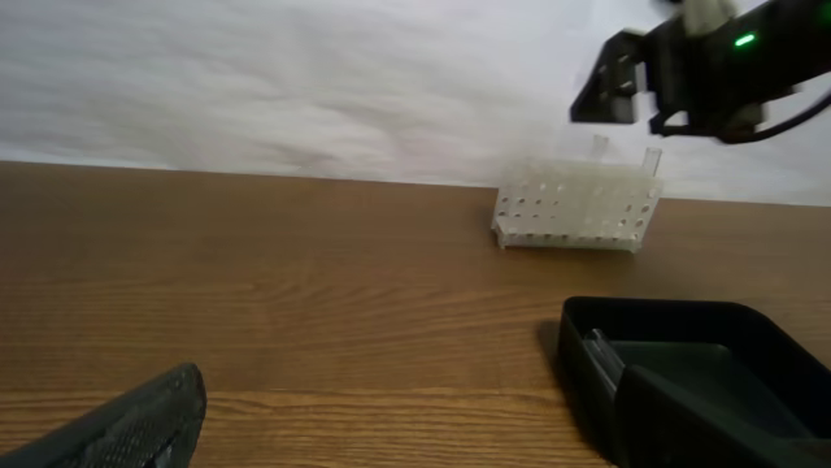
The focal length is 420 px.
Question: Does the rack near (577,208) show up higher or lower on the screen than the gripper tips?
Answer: Higher.

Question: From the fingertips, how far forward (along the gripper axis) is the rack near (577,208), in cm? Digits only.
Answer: 38.4

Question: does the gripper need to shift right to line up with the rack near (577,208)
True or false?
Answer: True.

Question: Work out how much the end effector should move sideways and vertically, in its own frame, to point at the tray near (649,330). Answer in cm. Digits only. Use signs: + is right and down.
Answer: [+20.9, +16.7]

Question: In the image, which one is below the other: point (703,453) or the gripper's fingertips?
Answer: Point (703,453).

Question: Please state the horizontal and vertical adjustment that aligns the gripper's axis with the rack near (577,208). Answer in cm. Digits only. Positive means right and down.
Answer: [+18.5, +11.3]

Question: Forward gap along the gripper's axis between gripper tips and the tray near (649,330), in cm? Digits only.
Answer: 23.1

